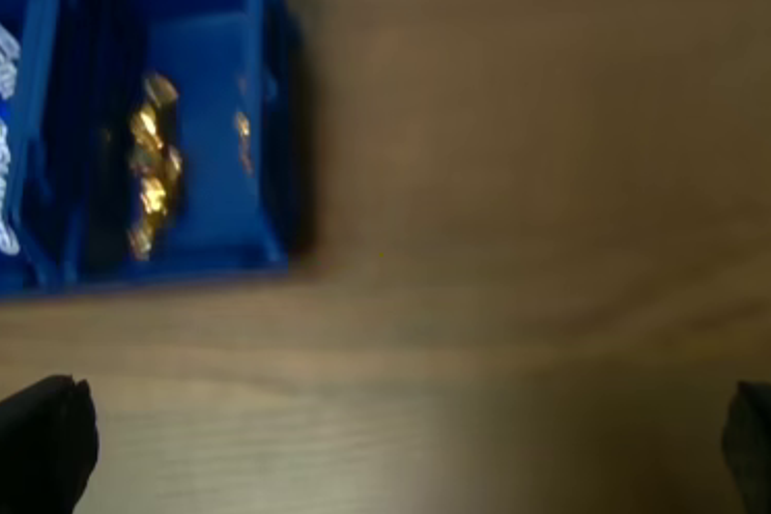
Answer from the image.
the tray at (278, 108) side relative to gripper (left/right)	left
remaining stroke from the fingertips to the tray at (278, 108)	20 cm
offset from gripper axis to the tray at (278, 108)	left by 6 cm; down by 4 cm
